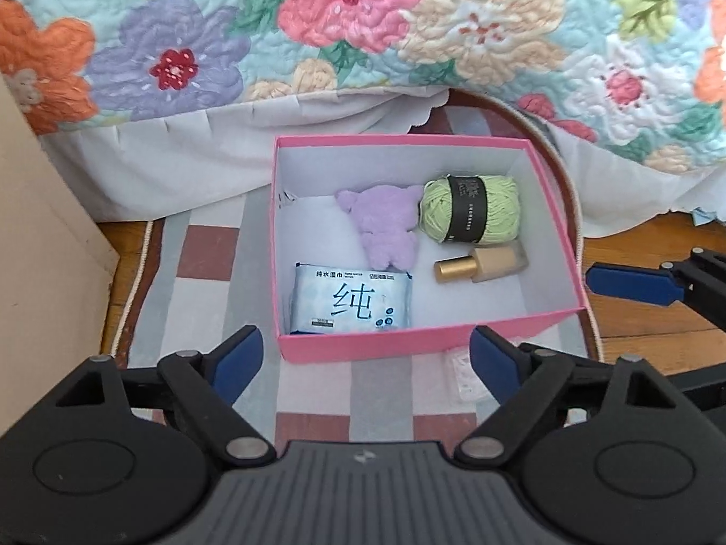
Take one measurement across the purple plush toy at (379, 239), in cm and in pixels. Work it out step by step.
Actual size ≈ 9.9 cm
Opposite edges: (379, 184), (379, 270)
Size in pixels = 270 - 184 = 86 px
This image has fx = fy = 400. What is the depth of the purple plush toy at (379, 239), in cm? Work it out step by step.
Distance from the camera = focal length * actual size / size in pixels = 400 * 9.9 / 86 = 46.0 cm
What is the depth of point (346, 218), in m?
0.470
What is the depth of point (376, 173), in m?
0.447
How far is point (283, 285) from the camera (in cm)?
40.7
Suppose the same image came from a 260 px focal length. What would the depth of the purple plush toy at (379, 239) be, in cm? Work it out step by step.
Distance from the camera = focal length * actual size / size in pixels = 260 * 9.9 / 86 = 29.9 cm
